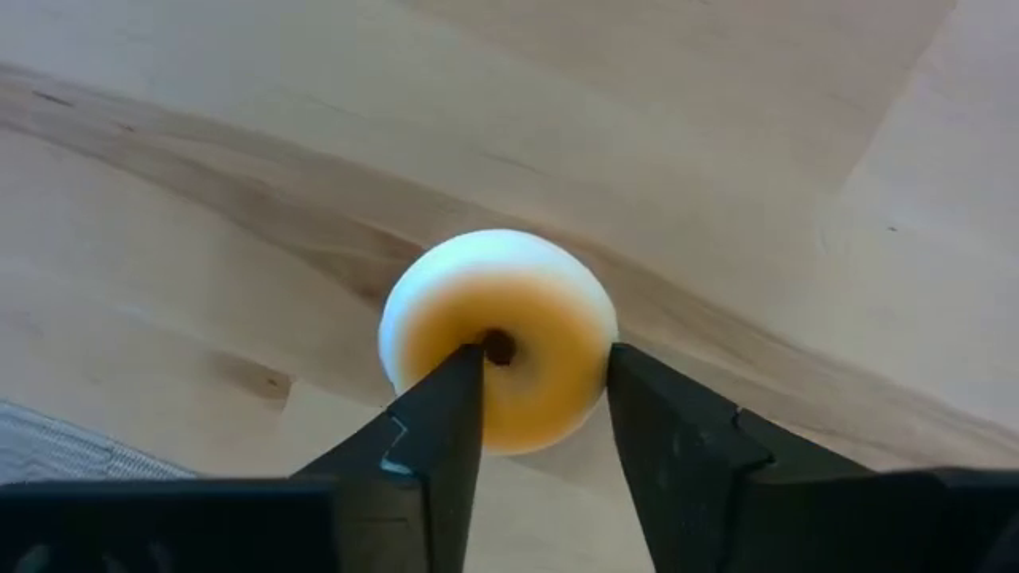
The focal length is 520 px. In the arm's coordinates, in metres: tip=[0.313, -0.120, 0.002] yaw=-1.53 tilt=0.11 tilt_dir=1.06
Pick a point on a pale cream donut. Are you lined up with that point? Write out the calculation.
Pale cream donut: at (497, 284)
Spot straight below the gripper: (556, 370)
Offset right in the picture ≈ -0.012 m
Offset up in the picture ≈ 0.019 m
Picture right, in the arm's axes = (cos(yaw), sin(yaw)) = (cos(-1.53), sin(-1.53)) = (0.041, -0.999)
Picture up, in the arm's axes = (-sin(yaw), cos(yaw)) = (0.999, 0.041)
Move = offset right × picture right + offset up × picture up = -0.012 × (0.041, -0.999) + 0.019 × (0.999, 0.041) = (0.018, 0.013) m
Target = tip + move = (0.313, -0.120) + (0.018, 0.013) = (0.331, -0.107) m
Distance to move = √(0.018² + 0.013²) = 0.022 m
Lined up (within 0.02 m)? 0.022 ≥ 0.02, so no
